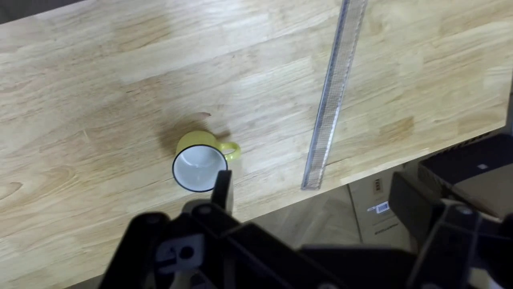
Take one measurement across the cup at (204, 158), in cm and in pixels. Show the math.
True size ≈ 10.8 cm
Edges: (192, 191), (214, 136)
Size in the image = √((214 − 192)² + (191 − 136)²) = 59 px
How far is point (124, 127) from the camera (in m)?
0.54
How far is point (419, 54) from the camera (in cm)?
61.5
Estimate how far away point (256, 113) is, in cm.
58.9
